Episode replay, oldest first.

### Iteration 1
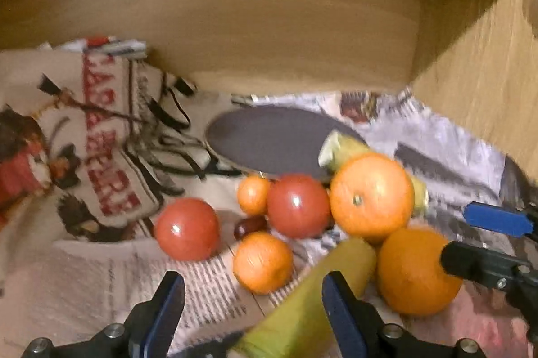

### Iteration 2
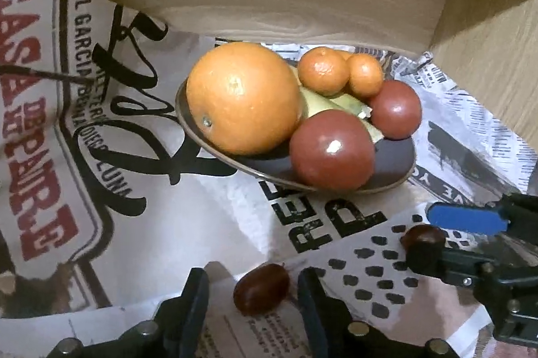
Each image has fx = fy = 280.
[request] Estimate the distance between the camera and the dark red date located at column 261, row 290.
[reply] 115 millimeters
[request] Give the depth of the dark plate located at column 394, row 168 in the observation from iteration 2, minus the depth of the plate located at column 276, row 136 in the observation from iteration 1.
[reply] -163 millimeters
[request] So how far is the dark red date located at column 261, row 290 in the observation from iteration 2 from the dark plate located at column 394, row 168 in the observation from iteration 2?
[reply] 132 millimeters
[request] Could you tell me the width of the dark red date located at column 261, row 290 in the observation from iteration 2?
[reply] 28 millimeters
